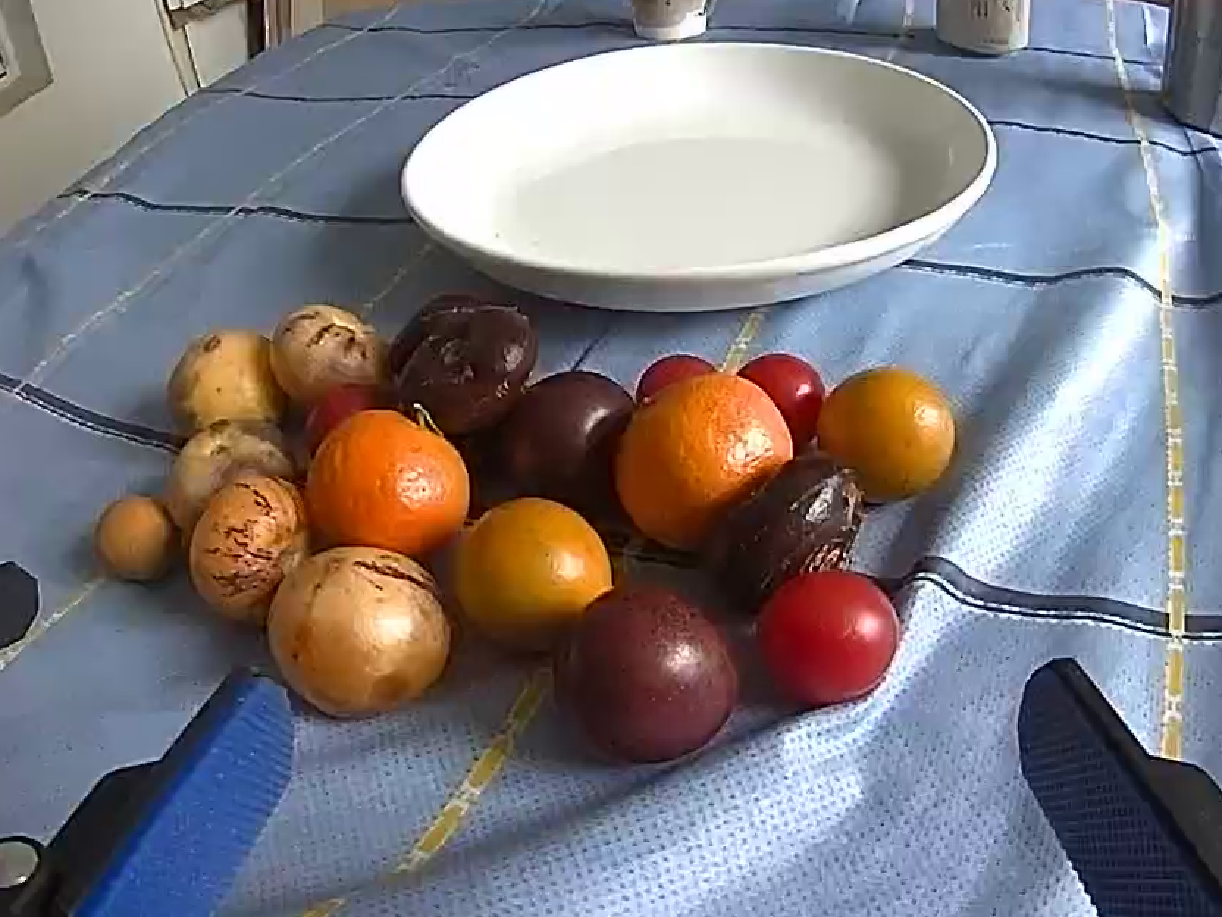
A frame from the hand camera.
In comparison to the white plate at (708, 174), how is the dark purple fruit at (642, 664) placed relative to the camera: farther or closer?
closer

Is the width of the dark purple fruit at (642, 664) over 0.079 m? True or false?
false

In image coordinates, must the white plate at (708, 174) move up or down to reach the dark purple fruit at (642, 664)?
down

